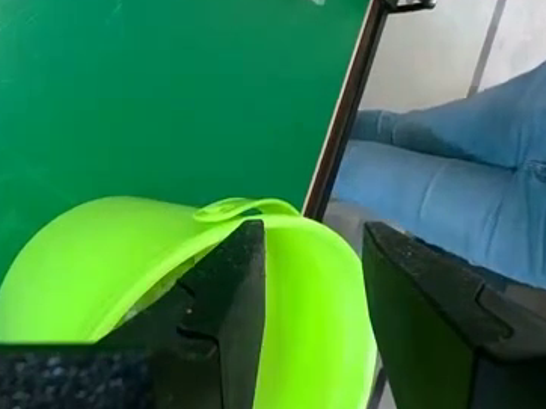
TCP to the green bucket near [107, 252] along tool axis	53 mm.
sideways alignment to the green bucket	Left: 68 mm.
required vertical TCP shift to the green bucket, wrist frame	Down: 35 mm.
